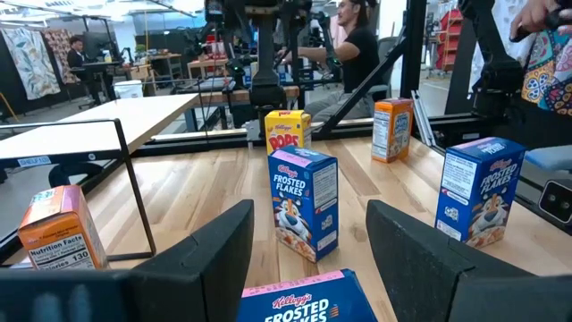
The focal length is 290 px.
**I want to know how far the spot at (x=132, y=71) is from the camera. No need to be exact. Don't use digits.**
three hundred seventy-eight centimetres

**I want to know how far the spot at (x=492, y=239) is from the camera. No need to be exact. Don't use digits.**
thirty-five centimetres

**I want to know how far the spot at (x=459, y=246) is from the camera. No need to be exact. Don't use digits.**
seven centimetres

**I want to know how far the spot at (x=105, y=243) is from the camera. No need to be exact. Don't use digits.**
forty-one centimetres

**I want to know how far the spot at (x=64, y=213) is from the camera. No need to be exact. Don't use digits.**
twenty-four centimetres

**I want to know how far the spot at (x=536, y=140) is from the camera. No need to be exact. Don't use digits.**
two hundred thirty-eight centimetres

